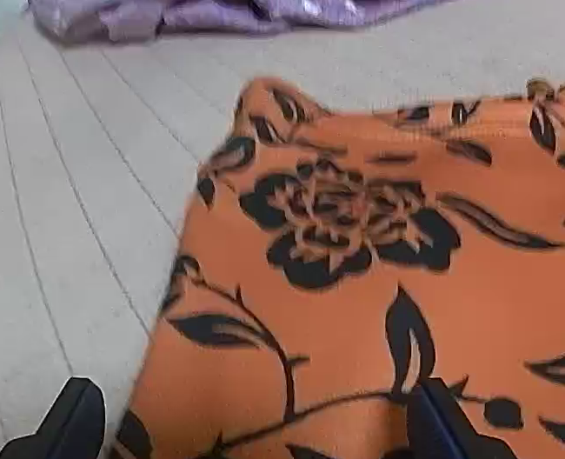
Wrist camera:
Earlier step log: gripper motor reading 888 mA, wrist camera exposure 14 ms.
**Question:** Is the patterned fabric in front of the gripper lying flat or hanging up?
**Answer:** It is lying flat on the pale surface.

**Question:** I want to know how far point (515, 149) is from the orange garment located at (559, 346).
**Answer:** About 0.112 meters

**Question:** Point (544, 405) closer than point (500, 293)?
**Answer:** Yes

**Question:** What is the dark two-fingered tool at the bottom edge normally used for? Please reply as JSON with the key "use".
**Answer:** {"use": "gripping and picking up objects"}

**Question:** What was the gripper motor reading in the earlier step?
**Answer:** The gripper motor reading was 888 mA.

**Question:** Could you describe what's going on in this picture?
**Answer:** A piece of orange fabric with a black floral print lies on a pale surface marked with thin lines. Some shiny purple material is at the top edge, and two dark gripper tips show at the bottom.

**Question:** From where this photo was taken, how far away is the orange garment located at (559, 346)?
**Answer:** About 0.150 meters

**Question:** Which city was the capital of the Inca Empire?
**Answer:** Cusco was the capital of the Inca Empire.

